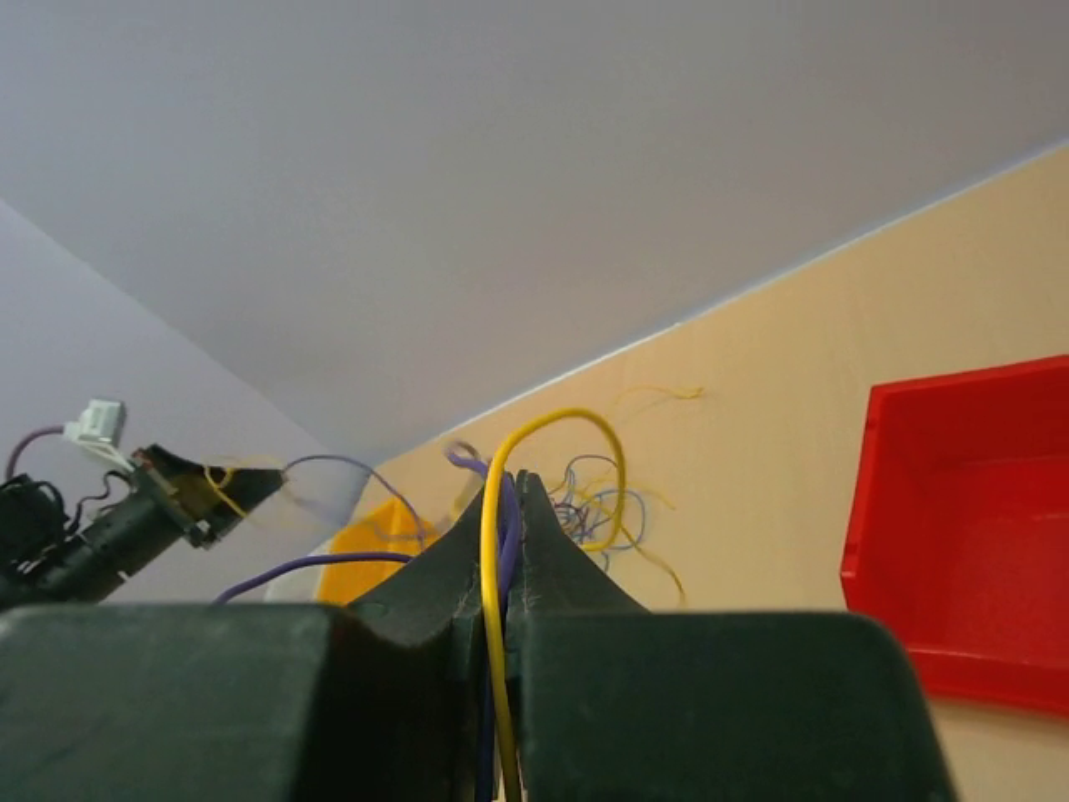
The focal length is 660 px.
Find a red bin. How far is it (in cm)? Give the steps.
Pixel: (969, 518)
Edge pixels: (954, 375), (954, 697)
Apparent size = 697 − 375 = 322 px
Real size ≈ 17.9 cm
Distance = focal length × real size ÷ apparent size = 660 × 17.9 ÷ 322 = 36.7 cm
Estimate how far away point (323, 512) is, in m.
1.04
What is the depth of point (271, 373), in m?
1.01
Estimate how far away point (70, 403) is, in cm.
80.7
